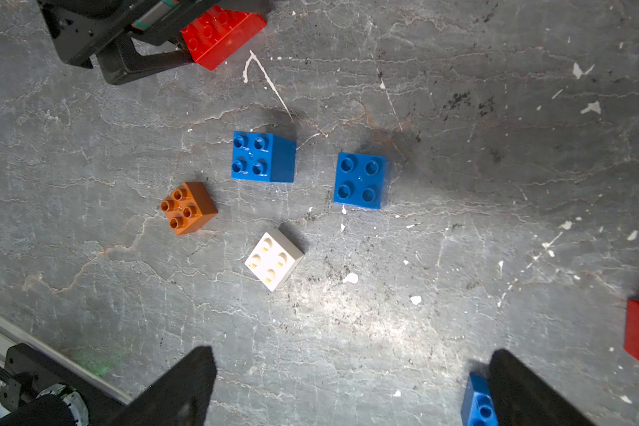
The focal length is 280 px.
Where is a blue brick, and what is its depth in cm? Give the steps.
Position in the image: (263, 158)
Endpoints: (232, 155), (295, 159)
Apparent span = sqrt((295 - 232)**2 + (159 - 155)**2) = 63 px
True span ~ 4.5 cm
Depth = focal length * true span / apparent span = 280 * 4.5 / 63 = 20.0 cm
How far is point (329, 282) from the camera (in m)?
0.227
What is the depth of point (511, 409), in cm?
8.3
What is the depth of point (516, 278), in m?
0.196
